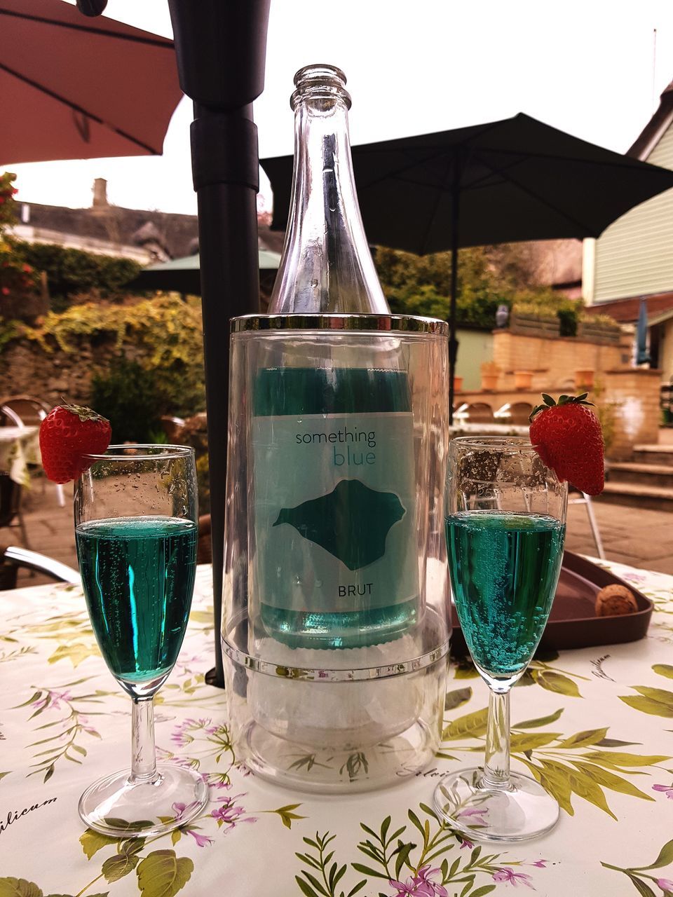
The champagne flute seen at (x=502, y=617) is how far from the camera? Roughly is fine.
I'd estimate 0.39m.

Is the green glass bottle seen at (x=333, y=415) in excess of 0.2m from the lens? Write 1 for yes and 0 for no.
1

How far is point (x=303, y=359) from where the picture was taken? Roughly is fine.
About 0.41m from the camera.

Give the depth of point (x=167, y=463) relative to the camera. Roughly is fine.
It's 0.40m away.

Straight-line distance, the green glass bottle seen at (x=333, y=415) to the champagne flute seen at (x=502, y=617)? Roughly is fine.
That's roughly 0.12m.

